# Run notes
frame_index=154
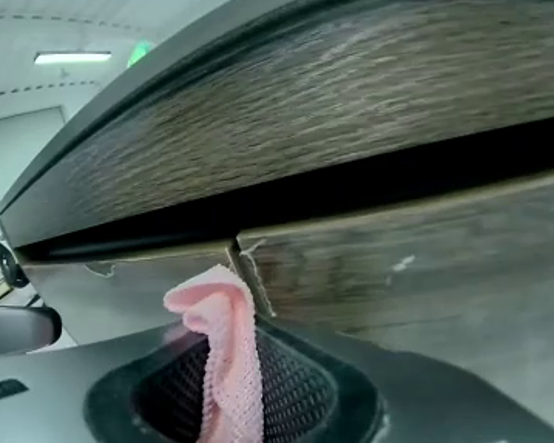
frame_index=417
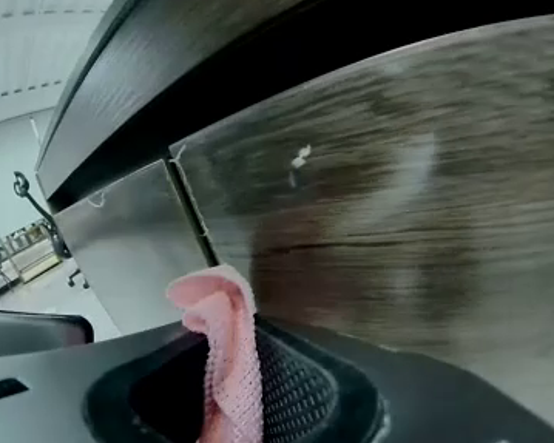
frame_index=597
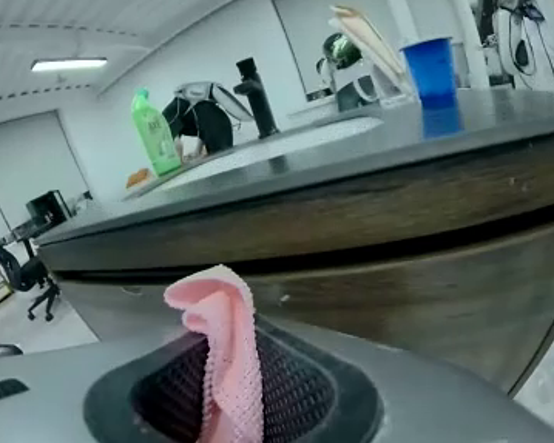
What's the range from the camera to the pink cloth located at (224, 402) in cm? 8.5cm
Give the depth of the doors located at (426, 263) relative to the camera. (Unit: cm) 17.3cm
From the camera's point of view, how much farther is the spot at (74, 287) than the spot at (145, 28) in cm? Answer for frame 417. 155.5cm
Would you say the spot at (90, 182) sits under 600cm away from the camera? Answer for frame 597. yes
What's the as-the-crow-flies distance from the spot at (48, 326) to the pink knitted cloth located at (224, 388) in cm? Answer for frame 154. 11.6cm
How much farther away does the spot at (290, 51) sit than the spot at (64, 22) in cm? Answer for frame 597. 149.2cm
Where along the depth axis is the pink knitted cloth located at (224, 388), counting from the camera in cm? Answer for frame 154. 8.2cm
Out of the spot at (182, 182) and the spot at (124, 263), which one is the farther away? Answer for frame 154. the spot at (124, 263)
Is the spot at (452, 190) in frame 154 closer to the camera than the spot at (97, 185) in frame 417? yes
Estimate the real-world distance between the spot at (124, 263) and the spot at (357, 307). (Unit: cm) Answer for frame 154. 15.2cm
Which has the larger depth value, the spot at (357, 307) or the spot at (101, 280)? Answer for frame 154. the spot at (101, 280)
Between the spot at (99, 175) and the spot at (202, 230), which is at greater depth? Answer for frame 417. the spot at (99, 175)
